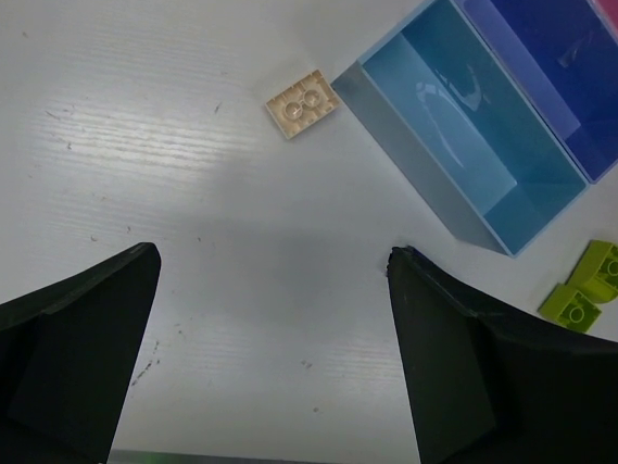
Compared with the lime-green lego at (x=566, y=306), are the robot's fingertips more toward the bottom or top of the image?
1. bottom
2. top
2
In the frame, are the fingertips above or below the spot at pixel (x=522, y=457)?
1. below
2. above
2
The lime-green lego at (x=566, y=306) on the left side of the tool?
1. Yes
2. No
2
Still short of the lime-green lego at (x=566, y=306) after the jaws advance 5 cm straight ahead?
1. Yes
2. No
1
